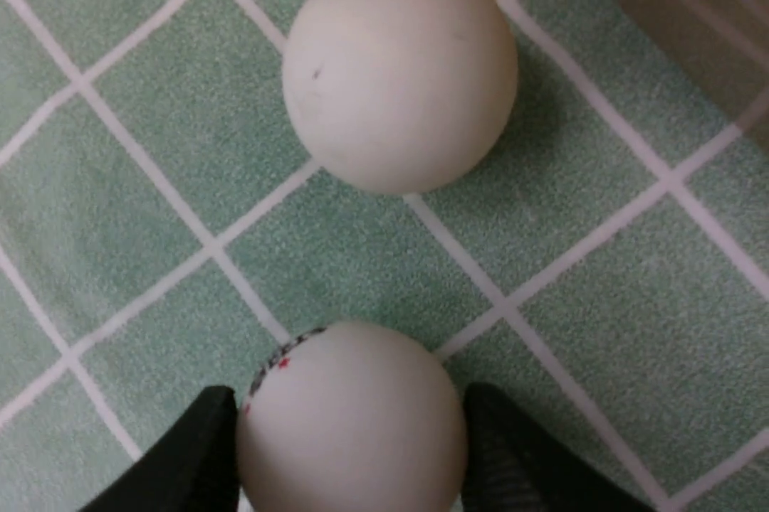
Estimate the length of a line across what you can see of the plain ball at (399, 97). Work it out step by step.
Actual size ≈ 3.9 cm
Edge pixels: (283, 97), (515, 97)
Size in pixels = 515 - 283 = 232 px
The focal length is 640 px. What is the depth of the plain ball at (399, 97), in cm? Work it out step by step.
Distance = focal length · actual size / size in pixels = 640 · 3.9 / 232 = 10.8 cm
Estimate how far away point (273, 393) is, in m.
0.099
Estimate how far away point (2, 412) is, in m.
0.150
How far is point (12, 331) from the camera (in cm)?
15.1
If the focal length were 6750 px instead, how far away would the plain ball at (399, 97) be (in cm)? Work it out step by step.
Distance = focal length · actual size / size in pixels = 6750 · 3.9 / 232 = 113.5 cm
